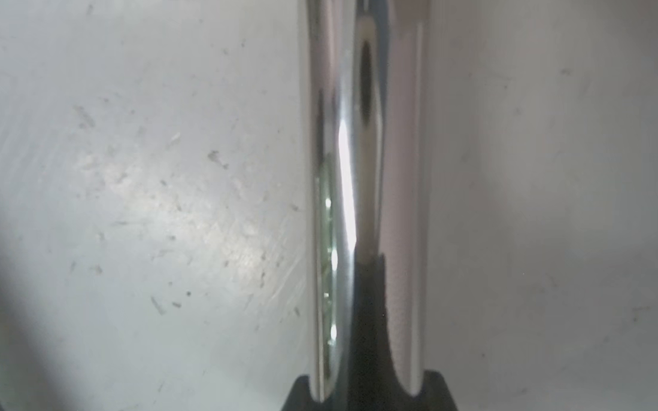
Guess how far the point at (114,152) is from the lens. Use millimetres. 94 mm
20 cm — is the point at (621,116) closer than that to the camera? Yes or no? Yes
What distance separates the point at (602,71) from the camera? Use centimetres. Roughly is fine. 9 cm
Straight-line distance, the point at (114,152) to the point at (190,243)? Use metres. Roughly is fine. 0.03 m
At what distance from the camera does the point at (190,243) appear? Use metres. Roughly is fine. 0.10 m
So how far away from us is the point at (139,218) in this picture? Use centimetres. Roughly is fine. 10 cm
